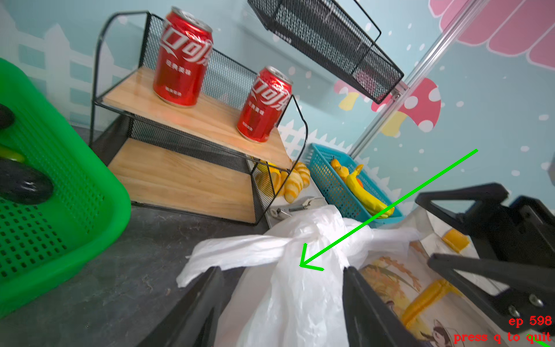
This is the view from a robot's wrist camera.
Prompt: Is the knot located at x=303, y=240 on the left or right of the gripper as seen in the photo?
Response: Right

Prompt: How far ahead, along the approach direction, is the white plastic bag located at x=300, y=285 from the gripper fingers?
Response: 49 mm

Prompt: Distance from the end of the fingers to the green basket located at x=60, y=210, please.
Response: 351 mm

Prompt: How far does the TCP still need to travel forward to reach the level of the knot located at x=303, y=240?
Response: 84 mm

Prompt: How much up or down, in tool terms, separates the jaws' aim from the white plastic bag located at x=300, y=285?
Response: Down 79 mm

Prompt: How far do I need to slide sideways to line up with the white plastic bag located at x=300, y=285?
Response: Right 19 mm

